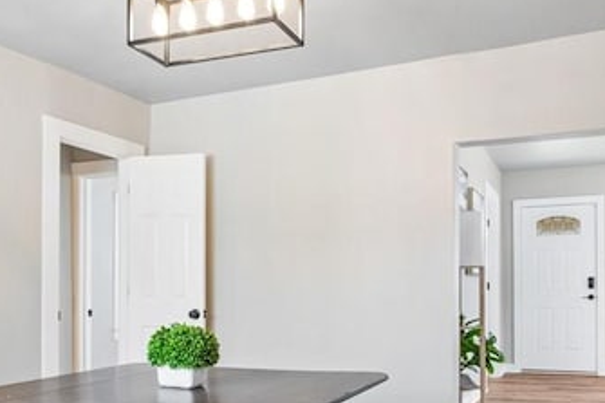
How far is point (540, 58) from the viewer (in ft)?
11.3

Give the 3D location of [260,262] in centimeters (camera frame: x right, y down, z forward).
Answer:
(-28, 44, 422)

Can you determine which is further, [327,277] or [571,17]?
[327,277]

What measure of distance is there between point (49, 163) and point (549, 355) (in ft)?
18.9

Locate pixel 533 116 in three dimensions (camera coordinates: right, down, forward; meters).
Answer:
(1.38, -0.50, 3.45)

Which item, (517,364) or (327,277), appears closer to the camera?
(327,277)

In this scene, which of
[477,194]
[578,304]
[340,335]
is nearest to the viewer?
[340,335]

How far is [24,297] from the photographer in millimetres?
3745

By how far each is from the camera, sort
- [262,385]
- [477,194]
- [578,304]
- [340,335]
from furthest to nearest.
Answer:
[578,304]
[477,194]
[340,335]
[262,385]

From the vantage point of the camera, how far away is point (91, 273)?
5187 millimetres

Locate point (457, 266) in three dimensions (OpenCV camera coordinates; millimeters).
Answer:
(978, 407, 3604)

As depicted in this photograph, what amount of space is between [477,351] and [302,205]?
67.2 inches

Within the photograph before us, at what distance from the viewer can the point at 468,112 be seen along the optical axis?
11.9ft

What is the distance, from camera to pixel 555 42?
11.2 feet

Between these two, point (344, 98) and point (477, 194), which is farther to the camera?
point (477, 194)

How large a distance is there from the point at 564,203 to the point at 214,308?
4.75 m

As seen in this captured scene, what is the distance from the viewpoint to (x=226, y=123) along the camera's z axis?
4498 mm

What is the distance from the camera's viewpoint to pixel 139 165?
455cm

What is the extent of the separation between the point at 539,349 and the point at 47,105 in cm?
580

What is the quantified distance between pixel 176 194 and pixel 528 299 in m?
4.71

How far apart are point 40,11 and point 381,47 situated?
71.1 inches

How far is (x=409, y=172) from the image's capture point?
3.78 m

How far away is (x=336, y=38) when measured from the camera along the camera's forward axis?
3.52m
